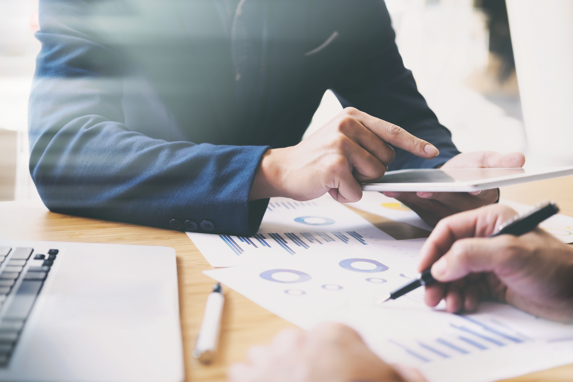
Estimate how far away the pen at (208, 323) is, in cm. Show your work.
Opposite edges: (221, 285), (200, 362)
Actual size across the line of sight: about 6.0 cm
Size in pixels = sqrt((221 - 200)^2 + (362 - 285)^2) = 80 px
Focal length: about 840 px
Depth = focal length * actual size / size in pixels = 840 * 6.0 / 80 = 63.0 cm
